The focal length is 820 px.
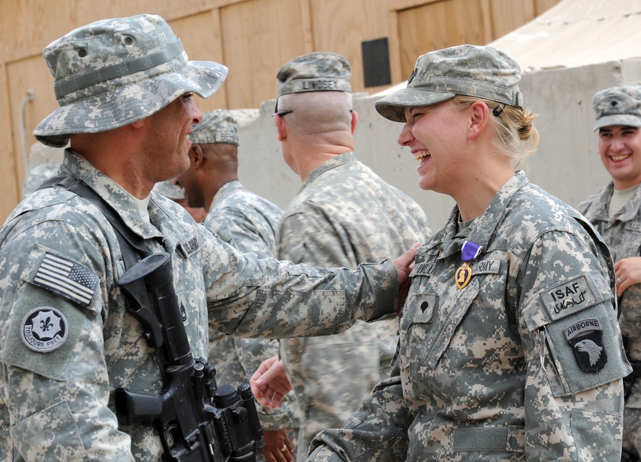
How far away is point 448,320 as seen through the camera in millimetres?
2129

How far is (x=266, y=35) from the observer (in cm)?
945

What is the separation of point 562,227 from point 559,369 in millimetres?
351

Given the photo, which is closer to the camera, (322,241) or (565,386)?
(565,386)

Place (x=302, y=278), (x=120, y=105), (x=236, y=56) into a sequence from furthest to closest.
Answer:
(x=236, y=56) → (x=302, y=278) → (x=120, y=105)

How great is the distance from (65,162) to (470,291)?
1.16 m

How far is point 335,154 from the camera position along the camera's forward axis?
364 cm

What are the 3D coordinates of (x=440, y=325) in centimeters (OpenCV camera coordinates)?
(32, 25, 216)

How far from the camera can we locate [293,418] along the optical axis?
14.3 feet

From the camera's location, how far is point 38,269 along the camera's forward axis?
1.91 meters

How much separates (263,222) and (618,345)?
279cm

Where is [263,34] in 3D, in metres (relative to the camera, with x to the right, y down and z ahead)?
(-0.66, -2.28, 9.48)

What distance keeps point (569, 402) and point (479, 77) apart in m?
0.90

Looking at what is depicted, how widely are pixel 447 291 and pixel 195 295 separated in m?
0.71

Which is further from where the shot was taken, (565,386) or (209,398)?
(209,398)

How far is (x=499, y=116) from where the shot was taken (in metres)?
2.27

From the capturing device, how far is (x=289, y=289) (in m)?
2.73

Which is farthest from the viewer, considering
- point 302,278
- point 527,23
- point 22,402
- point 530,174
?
point 527,23

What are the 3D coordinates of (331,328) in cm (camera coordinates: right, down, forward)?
(4, 33, 276)

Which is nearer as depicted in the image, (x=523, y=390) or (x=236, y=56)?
(x=523, y=390)

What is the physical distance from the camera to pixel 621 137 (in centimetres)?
472

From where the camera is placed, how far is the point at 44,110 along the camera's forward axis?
11578mm

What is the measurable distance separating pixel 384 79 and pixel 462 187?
634 centimetres
